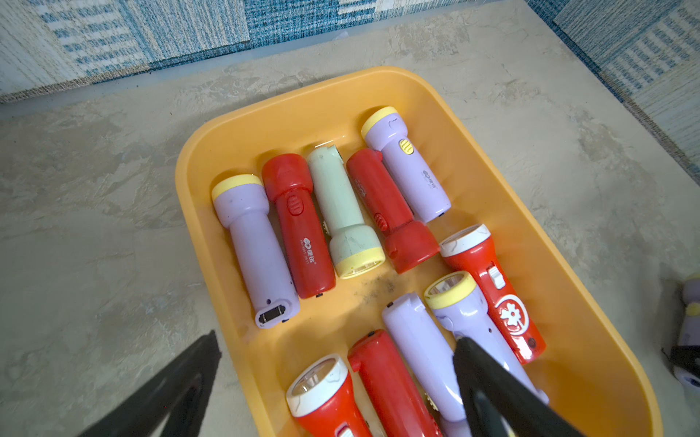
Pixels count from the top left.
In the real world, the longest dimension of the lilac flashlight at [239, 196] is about 11.8 cm.
